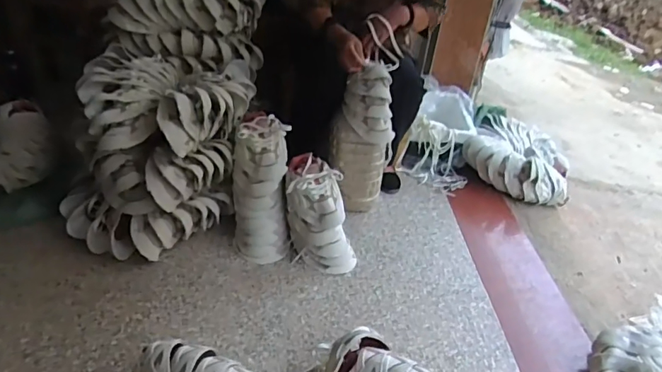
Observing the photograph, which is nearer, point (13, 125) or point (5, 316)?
point (5, 316)

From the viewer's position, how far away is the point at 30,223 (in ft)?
4.252

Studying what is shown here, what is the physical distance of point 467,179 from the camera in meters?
1.831

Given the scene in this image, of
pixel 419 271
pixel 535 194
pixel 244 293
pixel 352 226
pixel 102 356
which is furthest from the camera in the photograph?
pixel 535 194

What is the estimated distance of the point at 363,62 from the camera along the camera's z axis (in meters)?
1.401

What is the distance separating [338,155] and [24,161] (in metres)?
0.937

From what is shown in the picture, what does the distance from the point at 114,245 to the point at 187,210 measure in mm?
199

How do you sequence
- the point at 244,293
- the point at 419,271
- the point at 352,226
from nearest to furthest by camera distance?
the point at 244,293, the point at 419,271, the point at 352,226

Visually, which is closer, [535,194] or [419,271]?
[419,271]

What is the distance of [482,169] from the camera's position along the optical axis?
1.814 meters

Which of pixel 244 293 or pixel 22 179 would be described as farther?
pixel 22 179

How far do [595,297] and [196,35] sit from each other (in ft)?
4.719

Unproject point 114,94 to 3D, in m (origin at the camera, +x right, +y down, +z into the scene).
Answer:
(-0.553, -0.233, 1.217)

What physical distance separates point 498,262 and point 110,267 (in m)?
1.070

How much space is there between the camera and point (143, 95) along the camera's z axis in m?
1.269

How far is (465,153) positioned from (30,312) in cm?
148.5

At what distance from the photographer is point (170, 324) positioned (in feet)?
3.512

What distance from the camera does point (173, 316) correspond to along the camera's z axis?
1093 mm

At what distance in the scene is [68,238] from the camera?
1.271 meters

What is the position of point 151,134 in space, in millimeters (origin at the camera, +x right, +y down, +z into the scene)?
(-453, -131, 1202)

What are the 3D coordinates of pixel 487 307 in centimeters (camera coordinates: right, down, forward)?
(40.3, 31.2, 122.7)

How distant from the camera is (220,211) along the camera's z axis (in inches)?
53.05

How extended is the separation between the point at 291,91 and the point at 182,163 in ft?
1.928
